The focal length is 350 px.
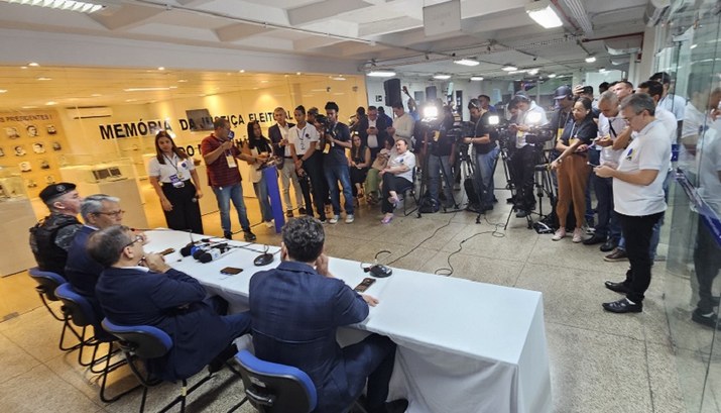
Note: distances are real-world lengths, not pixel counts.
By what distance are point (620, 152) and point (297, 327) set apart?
312 cm

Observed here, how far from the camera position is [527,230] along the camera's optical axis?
14.0ft

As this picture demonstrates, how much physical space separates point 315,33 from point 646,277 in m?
4.60

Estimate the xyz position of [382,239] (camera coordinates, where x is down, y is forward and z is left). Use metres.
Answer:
(0.43, 4.49, -0.28)

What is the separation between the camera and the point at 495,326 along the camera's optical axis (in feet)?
4.91

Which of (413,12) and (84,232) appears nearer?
(84,232)

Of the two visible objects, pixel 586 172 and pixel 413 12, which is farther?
pixel 413 12

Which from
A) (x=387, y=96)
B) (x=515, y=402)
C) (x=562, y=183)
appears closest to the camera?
(x=515, y=402)

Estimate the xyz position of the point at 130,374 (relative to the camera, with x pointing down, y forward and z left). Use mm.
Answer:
(1191, 2496, 1636)

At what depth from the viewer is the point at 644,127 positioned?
7.38ft

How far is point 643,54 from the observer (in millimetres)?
6840

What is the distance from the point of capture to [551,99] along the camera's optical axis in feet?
61.9

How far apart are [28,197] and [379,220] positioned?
4664 mm

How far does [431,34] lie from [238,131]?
4400 millimetres

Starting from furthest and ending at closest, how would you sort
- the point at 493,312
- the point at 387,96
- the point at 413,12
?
the point at 387,96
the point at 413,12
the point at 493,312

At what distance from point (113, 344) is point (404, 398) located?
7.59ft

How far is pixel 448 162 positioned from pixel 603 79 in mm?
15973

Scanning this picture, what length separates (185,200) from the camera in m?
4.14

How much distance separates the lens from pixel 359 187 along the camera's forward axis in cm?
665

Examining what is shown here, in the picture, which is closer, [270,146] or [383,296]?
[383,296]

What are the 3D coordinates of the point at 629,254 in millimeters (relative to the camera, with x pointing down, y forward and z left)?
(339, 2459, -1887)

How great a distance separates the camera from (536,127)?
4.17 metres

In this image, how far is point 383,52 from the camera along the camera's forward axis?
750 centimetres
